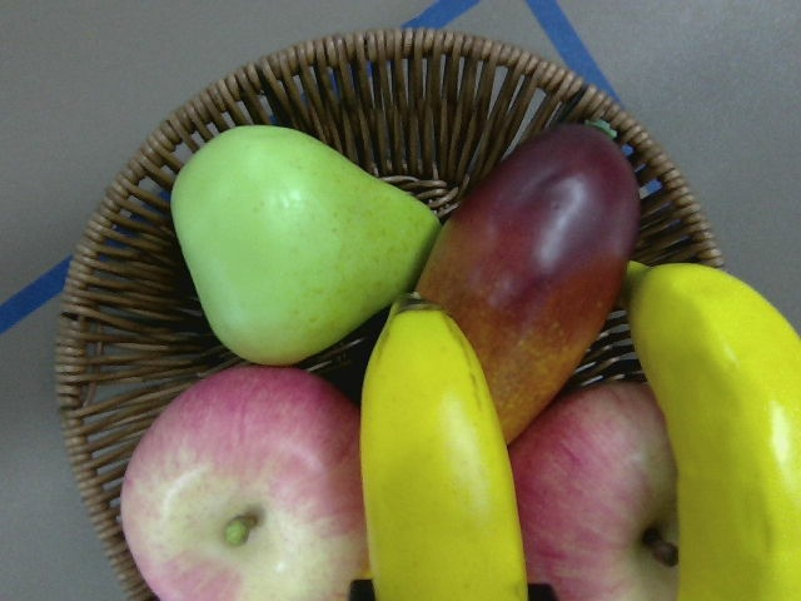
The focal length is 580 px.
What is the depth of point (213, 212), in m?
0.170
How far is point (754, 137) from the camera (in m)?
0.230
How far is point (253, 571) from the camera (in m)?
0.163
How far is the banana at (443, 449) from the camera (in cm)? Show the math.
True size ≈ 3.4 cm
Edge pixels: (361, 456), (505, 444)
Apparent size = sqrt((505 - 361)^2 + (456 - 444)^2) = 144 px
Distance = focal length * true size / apparent size = 580 * 3.4 / 144 = 13.7 cm
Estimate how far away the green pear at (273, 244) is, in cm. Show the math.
True size ≈ 7.5 cm
Edge pixels: (174, 185), (380, 308)
Apparent size = sqrt((380 - 174)^2 + (308 - 185)^2) = 240 px
Distance = focal length * true size / apparent size = 580 * 7.5 / 240 = 18.1 cm
